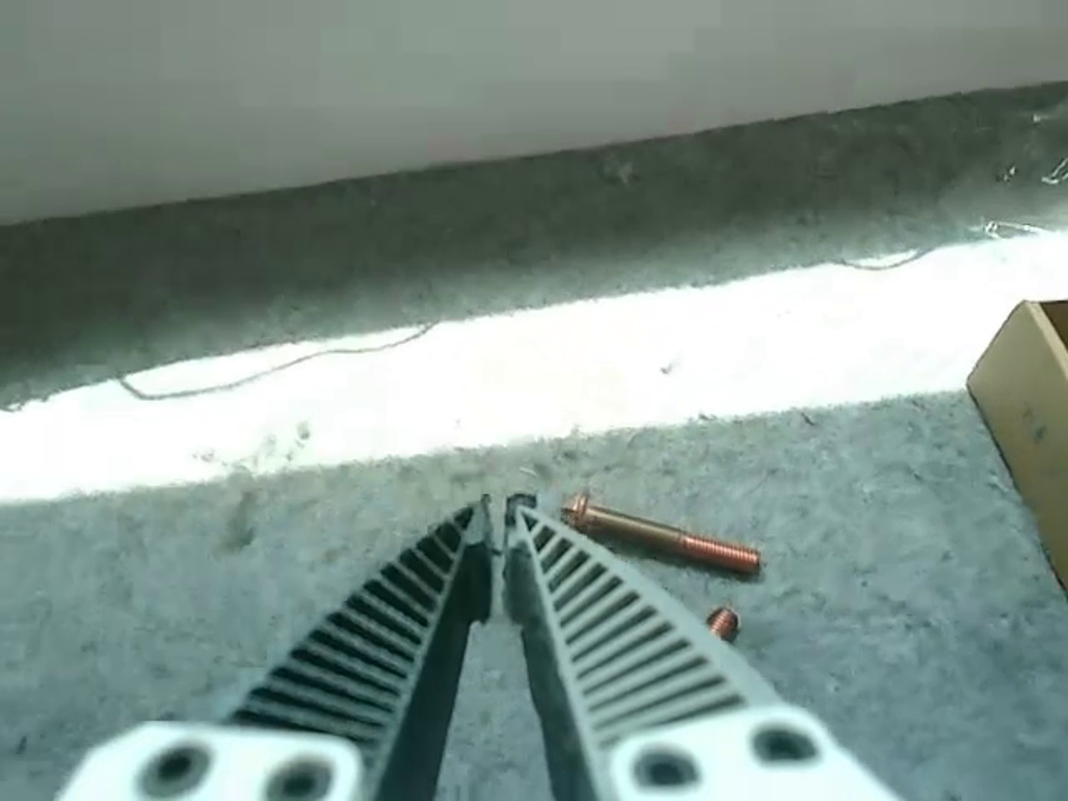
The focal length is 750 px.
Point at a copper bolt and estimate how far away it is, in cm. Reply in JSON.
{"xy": [591, 518], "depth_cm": 28.1}
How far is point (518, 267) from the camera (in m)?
0.386
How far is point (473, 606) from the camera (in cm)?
12.3
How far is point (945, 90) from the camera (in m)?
0.461
